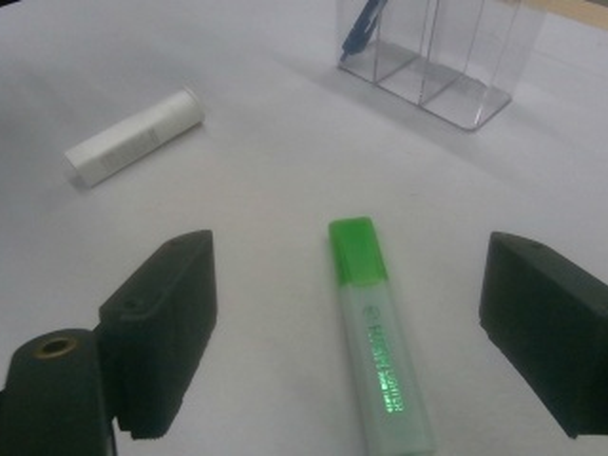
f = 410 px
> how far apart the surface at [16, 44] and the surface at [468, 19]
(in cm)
Just about 38.6 centimeters.
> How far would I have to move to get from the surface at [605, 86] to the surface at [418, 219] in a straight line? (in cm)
~19.8 centimeters
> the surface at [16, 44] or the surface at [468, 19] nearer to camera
The surface at [468, 19] sits closer.
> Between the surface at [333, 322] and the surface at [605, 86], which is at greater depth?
The surface at [605, 86], by depth.
